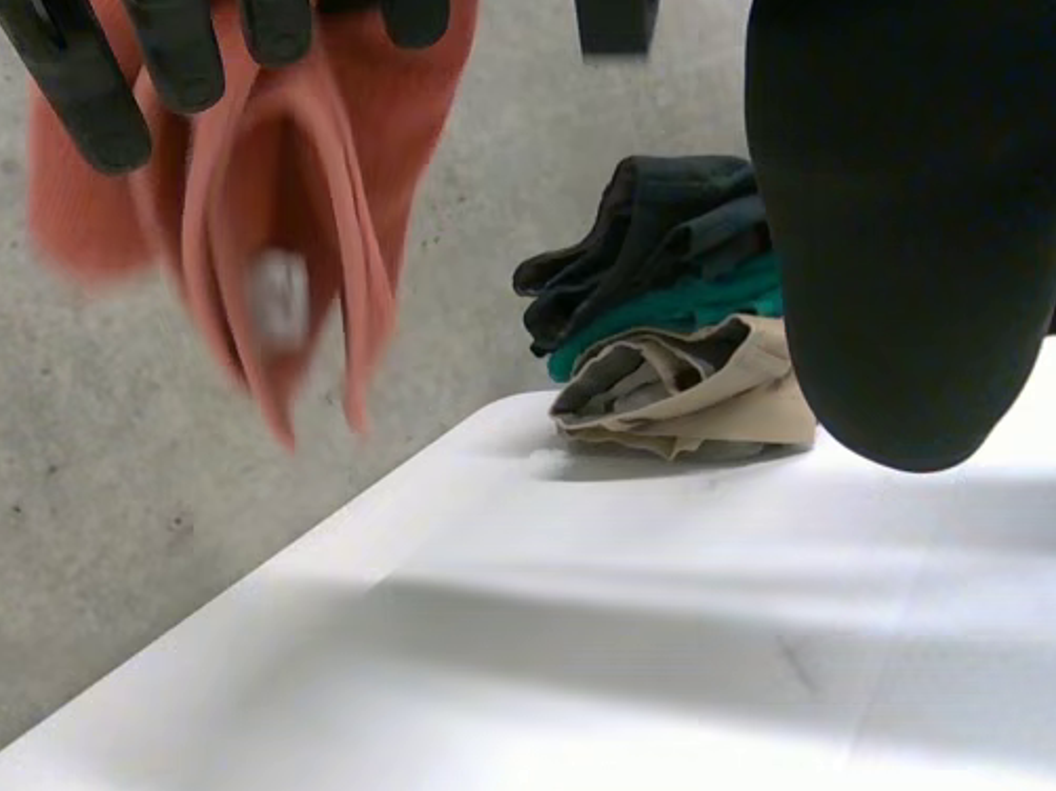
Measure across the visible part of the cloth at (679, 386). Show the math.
Real size ≈ 9.0 cm
Edge pixels: (675, 334), (686, 452)
Size in the image = √((686 − 675)² + (452 − 334)²) = 119 px
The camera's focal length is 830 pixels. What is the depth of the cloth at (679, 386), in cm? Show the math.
Depth = focal length × real size ÷ size in the image = 830 × 9.0 ÷ 119 = 62.8 cm
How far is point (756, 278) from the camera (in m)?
0.585
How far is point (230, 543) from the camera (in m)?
0.754
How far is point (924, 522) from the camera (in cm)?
46.2
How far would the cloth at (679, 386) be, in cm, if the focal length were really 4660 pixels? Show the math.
Depth = focal length × real size ÷ size in the image = 4660 × 9.0 ÷ 119 = 352.4 cm
